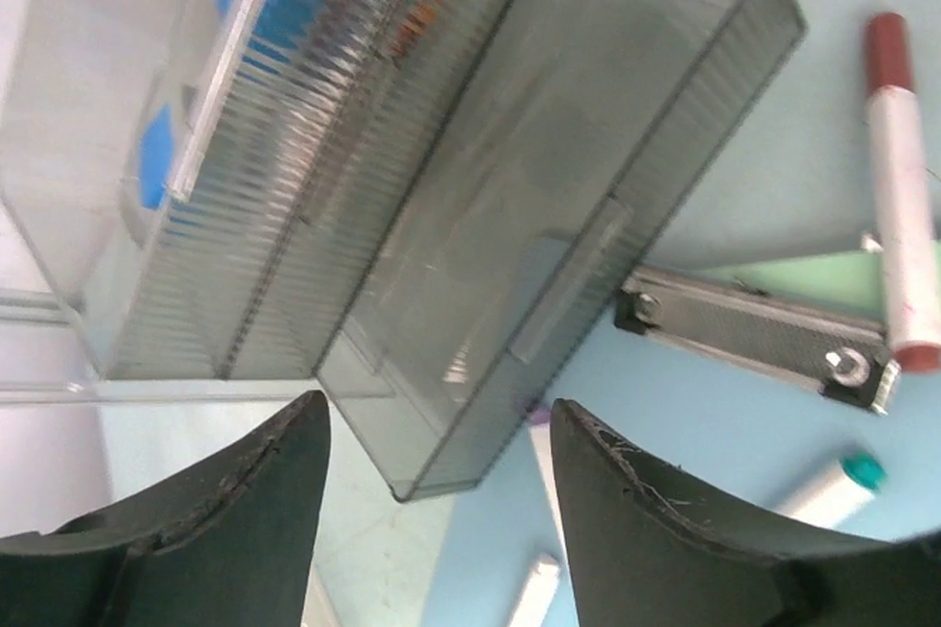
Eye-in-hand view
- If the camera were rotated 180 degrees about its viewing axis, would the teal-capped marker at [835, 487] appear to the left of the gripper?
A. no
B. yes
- B. yes
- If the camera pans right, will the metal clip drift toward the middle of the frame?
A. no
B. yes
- B. yes
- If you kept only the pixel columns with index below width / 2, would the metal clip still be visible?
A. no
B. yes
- A. no
